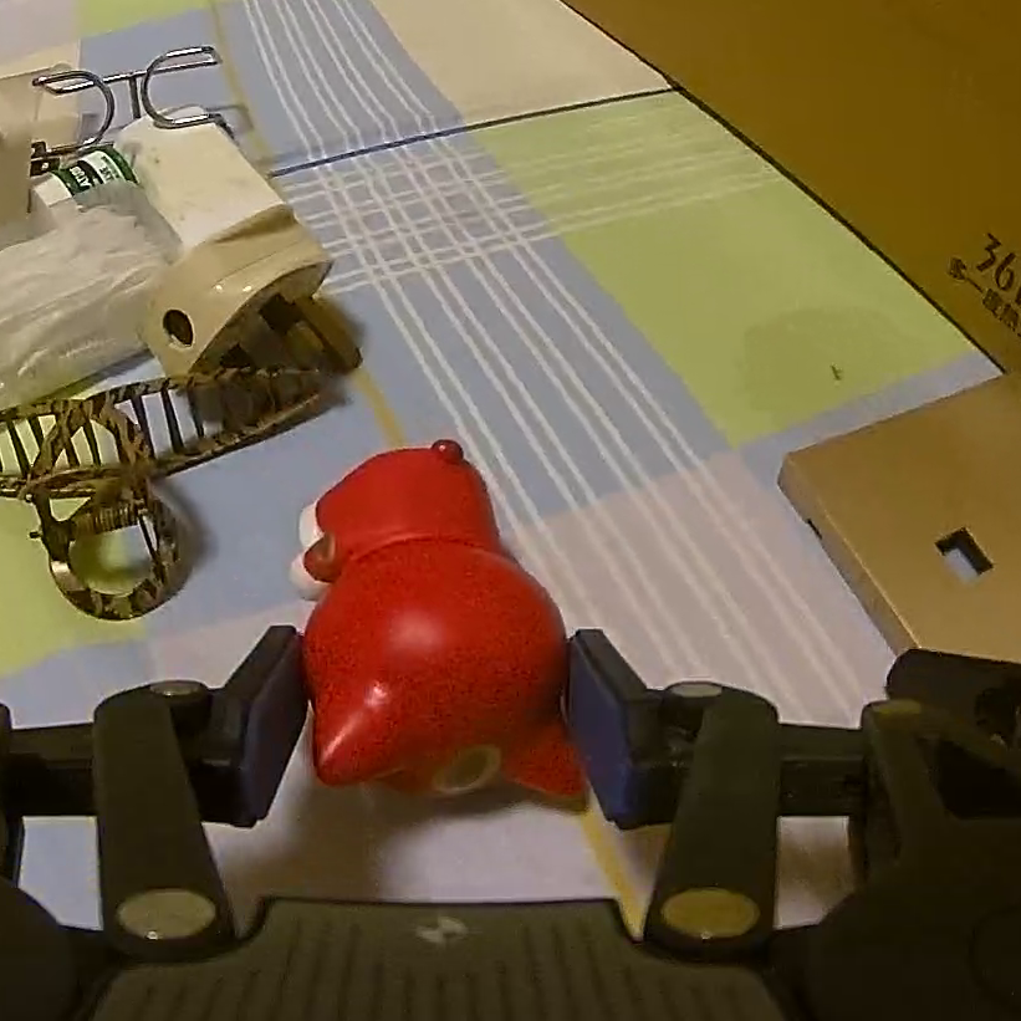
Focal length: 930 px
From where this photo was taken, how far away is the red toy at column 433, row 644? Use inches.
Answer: 5.2in
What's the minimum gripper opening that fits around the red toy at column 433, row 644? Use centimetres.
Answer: 4.0cm
